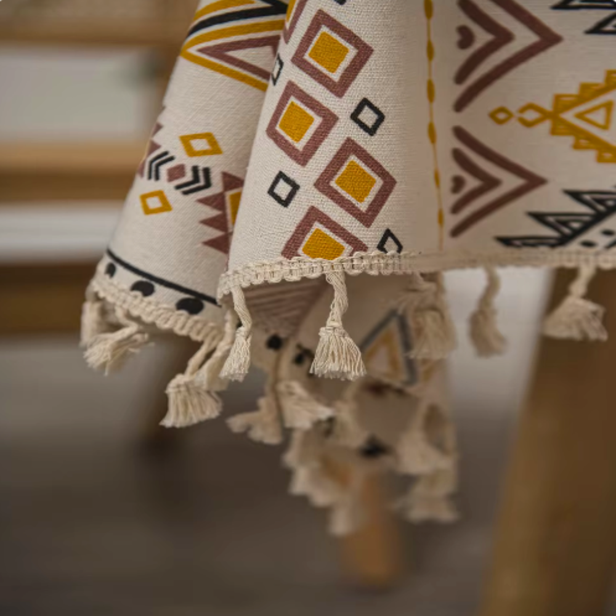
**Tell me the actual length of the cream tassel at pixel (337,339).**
About 53 mm, I think.

